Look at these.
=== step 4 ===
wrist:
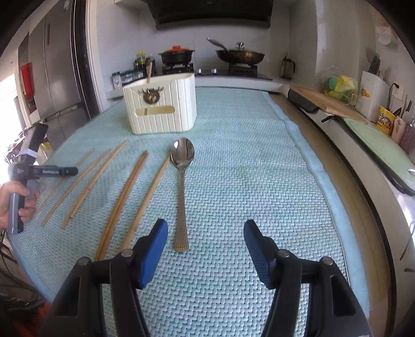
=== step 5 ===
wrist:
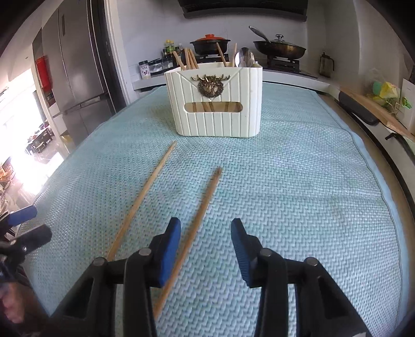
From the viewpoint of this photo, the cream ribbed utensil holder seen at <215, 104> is 9.3 inches away.
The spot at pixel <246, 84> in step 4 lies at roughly 26.5 inches from the camera.
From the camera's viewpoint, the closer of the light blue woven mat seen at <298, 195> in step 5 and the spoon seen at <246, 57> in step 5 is the light blue woven mat.
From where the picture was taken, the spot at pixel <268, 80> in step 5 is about 22.3 inches away.
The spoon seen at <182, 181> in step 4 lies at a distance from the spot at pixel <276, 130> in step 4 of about 11.0 inches.
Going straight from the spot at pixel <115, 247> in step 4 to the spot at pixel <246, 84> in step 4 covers 32.2 inches.
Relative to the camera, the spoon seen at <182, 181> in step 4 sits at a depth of 9.3 inches.
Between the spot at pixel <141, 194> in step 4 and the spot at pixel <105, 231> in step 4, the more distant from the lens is the spot at pixel <141, 194> in step 4.
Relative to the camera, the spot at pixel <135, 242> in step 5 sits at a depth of 6.0 inches.
